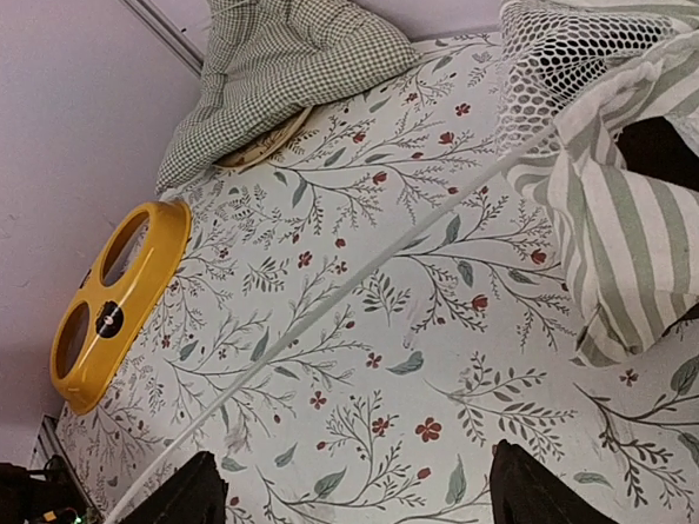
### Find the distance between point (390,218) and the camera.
Point (390,218) sits about 34.6 centimetres away.

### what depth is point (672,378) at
17.7 centimetres.

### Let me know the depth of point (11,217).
Approximately 49.0 centimetres.

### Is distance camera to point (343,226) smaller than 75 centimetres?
Yep.

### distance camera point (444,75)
I'd estimate 40.4 centimetres.

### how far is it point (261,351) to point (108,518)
Around 30.7 centimetres, point to point.

